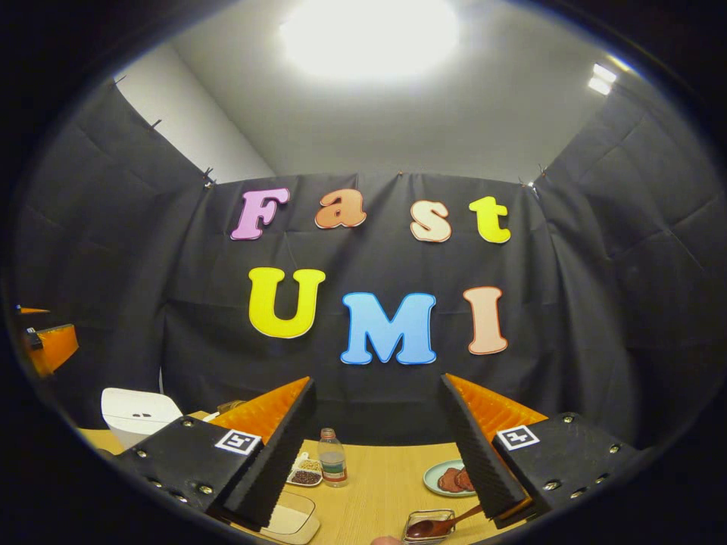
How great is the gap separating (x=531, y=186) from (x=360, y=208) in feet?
3.040

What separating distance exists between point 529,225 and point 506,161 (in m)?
1.466

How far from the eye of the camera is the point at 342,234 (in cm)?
99.4

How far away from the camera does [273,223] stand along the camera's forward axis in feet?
3.425

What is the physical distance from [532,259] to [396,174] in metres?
0.786

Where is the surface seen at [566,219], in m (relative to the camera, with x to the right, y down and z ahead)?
(0.862, -0.263, 0.750)

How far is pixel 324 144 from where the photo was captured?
6.831 feet

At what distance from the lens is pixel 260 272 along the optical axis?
94.6 centimetres

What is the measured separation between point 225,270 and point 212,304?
0.180 m

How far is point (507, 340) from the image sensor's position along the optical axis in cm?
76.4

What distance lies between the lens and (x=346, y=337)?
2.751 ft

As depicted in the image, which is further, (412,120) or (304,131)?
(304,131)

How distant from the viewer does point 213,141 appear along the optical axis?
1564 mm

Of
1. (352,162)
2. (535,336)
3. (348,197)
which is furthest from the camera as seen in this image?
(352,162)

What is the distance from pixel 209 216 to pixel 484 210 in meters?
1.373

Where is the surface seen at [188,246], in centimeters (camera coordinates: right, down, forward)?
(-86.5, -15.0, 97.1)

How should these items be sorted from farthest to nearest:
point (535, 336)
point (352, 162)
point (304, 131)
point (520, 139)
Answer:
point (352, 162)
point (304, 131)
point (520, 139)
point (535, 336)

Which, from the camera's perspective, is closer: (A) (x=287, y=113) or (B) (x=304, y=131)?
(A) (x=287, y=113)

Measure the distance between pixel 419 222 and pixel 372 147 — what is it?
1571 mm

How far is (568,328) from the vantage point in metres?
0.637

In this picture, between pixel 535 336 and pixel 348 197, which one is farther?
pixel 348 197

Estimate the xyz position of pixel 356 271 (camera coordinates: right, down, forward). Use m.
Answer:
(-0.028, -0.005, 0.932)

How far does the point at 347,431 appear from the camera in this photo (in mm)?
703
